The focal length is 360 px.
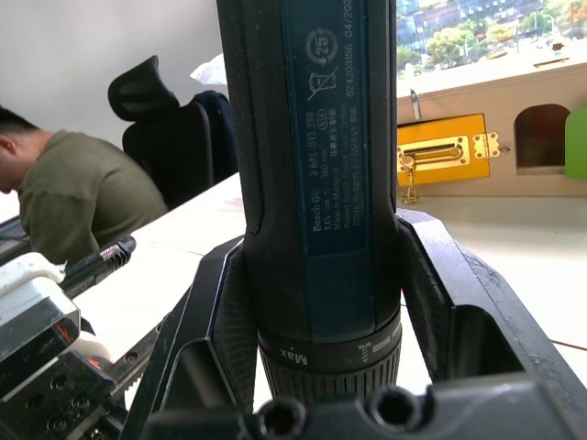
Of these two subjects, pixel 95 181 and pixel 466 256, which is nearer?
pixel 466 256

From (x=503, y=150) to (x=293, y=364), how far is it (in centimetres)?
27.3

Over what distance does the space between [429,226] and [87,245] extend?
897mm

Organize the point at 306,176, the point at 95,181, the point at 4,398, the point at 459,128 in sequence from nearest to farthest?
the point at 306,176, the point at 4,398, the point at 459,128, the point at 95,181

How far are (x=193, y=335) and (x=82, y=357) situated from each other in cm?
11.1

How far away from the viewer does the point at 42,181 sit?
80.8 cm

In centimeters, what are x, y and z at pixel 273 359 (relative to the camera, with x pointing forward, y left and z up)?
(8.7, 0.5, -3.4)

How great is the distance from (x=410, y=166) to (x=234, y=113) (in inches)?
10.70

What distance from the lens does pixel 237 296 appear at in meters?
0.076

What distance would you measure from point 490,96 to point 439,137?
0.151 ft

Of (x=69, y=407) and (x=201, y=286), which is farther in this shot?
(x=69, y=407)

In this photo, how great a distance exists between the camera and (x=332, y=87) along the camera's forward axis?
62 millimetres

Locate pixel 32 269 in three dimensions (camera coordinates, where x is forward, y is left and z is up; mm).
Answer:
(125, 93, -17)

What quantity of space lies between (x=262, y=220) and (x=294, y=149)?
0.016 metres

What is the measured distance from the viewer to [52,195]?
0.794 meters

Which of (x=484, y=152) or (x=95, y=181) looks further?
(x=95, y=181)

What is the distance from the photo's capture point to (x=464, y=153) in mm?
297

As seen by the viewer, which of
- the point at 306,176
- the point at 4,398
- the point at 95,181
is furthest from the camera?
the point at 95,181

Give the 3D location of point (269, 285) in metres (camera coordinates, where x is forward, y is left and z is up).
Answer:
(0.078, 0.006, -0.014)

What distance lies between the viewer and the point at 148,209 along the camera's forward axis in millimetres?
871

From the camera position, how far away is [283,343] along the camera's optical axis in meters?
0.082

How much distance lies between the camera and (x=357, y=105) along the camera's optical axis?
6.4 cm

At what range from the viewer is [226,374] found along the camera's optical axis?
0.063 meters
